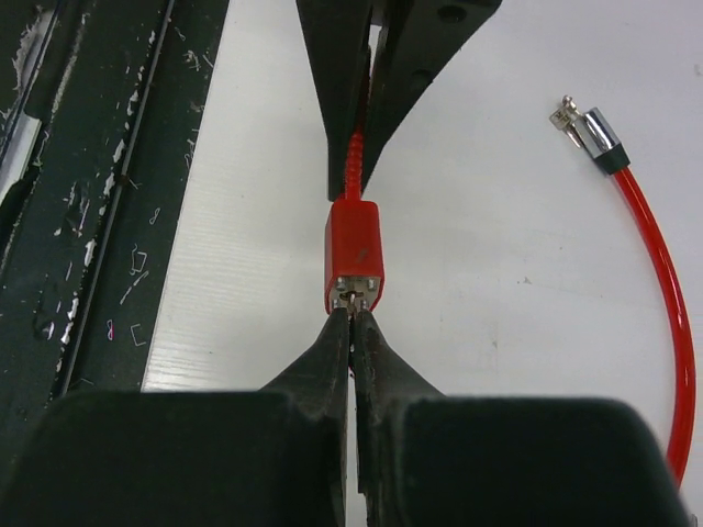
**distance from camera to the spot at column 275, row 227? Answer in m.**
0.298 meters

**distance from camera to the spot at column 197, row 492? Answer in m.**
0.030 meters

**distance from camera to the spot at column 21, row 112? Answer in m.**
0.266 meters

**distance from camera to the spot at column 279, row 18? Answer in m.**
0.339 meters

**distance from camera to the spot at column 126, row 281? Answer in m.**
0.278 meters

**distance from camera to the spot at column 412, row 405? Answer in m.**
0.034 meters

